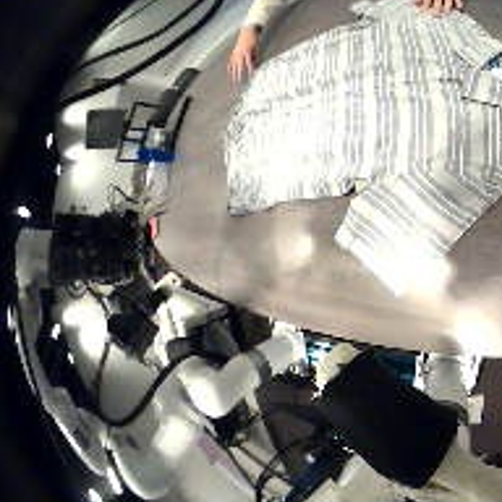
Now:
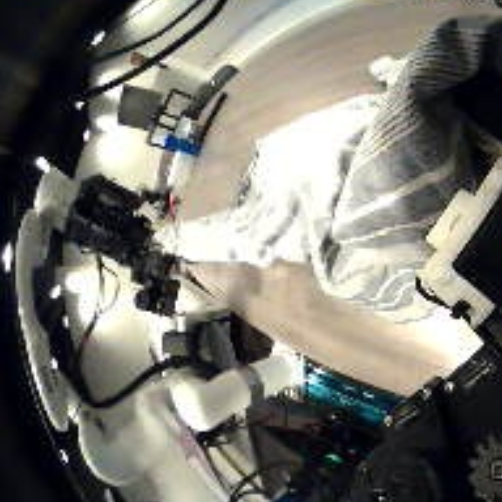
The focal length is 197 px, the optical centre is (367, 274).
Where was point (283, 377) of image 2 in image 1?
[287, 354]
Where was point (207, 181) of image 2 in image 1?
[186, 184]
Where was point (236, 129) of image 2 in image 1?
[207, 128]
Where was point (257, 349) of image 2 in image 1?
[258, 337]
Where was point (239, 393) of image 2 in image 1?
[248, 374]
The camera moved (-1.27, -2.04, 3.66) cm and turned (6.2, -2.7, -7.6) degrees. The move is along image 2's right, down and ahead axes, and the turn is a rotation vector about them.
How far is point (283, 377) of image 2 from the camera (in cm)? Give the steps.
Match in image 1: (287, 354)
Lens distortion: too large to triangulate
Depth ≈ 46.0 cm
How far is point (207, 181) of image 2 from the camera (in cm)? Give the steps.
Match in image 1: (186, 184)
Lens distortion: too large to triangulate
Depth ≈ 63.5 cm
